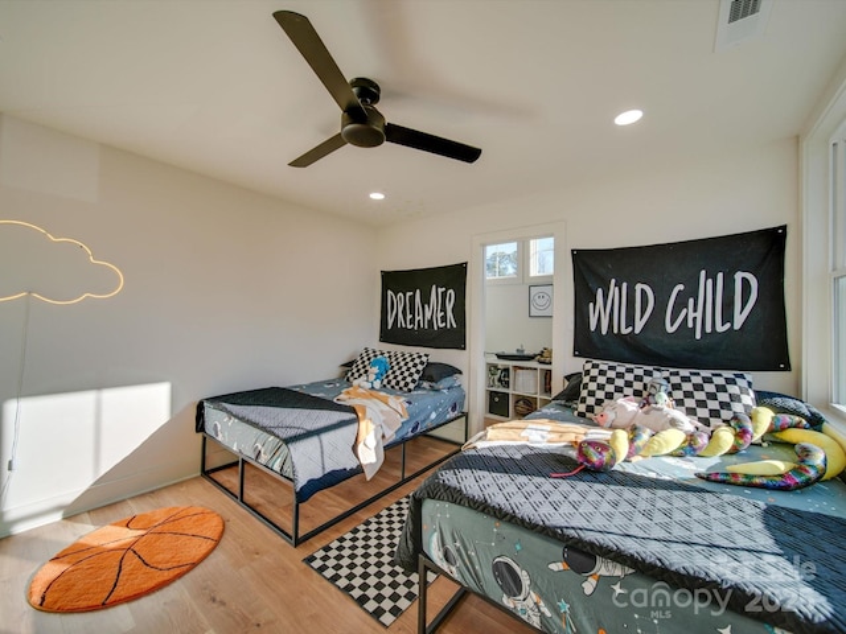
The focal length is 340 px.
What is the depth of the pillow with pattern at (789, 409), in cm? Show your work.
Endpoints: (754, 391), (824, 421)
Physical size ≈ 41.7 cm
Apparent size = √((824 − 754)² + (421 − 391)²) = 76 px
Depth = focal length × physical size / apparent size = 340 × 41.7 / 76 = 186.6 cm
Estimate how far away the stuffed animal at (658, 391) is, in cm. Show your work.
Endpoints: (642, 402), (674, 402)
Physical size ≈ 19.2 cm
Apparent size = 674 − 642 = 32 px
Depth = focal length × physical size / apparent size = 340 × 19.2 / 32 = 204.0 cm
